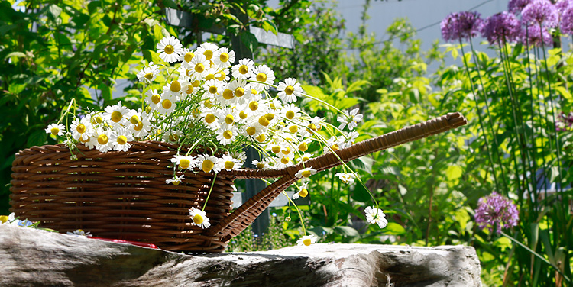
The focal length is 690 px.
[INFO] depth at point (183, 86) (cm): 68.9
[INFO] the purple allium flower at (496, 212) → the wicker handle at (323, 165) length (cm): 65.7
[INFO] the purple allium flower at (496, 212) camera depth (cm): 123.6
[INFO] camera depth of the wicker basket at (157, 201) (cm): 66.9
